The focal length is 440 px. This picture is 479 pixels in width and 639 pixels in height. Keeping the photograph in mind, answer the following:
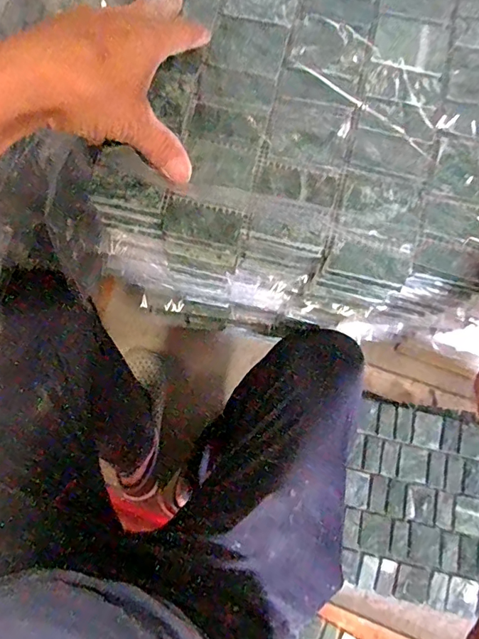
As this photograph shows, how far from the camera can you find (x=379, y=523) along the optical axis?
74.4 cm

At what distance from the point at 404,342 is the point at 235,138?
703 mm

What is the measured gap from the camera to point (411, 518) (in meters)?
0.755

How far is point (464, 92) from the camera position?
1.133 feet

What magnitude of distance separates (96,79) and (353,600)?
89.9 centimetres

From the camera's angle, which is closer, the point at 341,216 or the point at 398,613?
the point at 341,216

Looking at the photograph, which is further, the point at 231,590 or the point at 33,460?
the point at 33,460

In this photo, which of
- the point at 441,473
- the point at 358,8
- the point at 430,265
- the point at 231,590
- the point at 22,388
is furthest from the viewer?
the point at 441,473

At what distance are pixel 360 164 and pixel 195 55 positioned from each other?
0.487ft

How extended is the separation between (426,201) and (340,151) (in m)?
0.068

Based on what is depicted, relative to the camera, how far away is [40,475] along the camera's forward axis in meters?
0.472

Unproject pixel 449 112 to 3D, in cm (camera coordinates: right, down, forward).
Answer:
(15.0, -15.1, 34.1)

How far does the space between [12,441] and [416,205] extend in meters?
0.447

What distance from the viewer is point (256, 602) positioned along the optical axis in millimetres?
425

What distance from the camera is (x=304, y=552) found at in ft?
1.457

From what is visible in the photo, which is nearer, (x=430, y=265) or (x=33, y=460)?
(x=430, y=265)

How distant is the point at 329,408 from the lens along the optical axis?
48.1cm

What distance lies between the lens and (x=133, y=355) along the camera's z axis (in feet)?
2.840

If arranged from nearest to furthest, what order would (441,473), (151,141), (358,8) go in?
(151,141)
(358,8)
(441,473)

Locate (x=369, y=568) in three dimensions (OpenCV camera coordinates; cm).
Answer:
(19.9, 39.3, 73.5)

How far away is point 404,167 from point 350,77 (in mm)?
81

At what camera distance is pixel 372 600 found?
821mm

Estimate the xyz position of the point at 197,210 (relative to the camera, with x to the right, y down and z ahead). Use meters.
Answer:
(-0.031, -0.076, 0.309)
